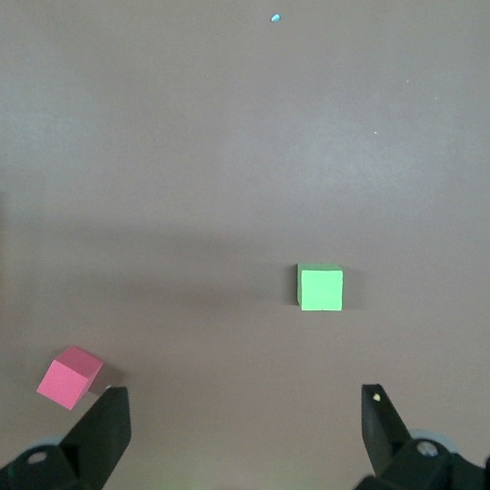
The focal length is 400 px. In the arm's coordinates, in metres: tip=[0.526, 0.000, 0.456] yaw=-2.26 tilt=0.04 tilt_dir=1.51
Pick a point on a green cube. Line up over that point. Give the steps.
Green cube: pixel (319, 280)
Where the gripper would land: (271, 244)
Gap right in the picture: about 0.069 m
Gap up in the picture: about -0.044 m
Picture right, in the arm's axes = (cos(yaw), sin(yaw)) = (cos(-2.26), sin(-2.26)) = (-0.636, -0.772)
Picture up, in the arm's axes = (-sin(yaw), cos(yaw)) = (0.772, -0.636)
Move = gap right * picture right + gap up * picture up = 0.069 * (-0.636, -0.772) + (-0.044) * (0.772, -0.636) = (-0.078, -0.025) m
Goal = tip + move = (0.526, 0.000) + (-0.078, -0.025) = (0.448, -0.025) m
Distance to move = sqrt((-0.078)^2 + (-0.025)^2) = 0.082 m
Lined up before moving (within 0.02 m)? 0.082 >= 0.02, so no
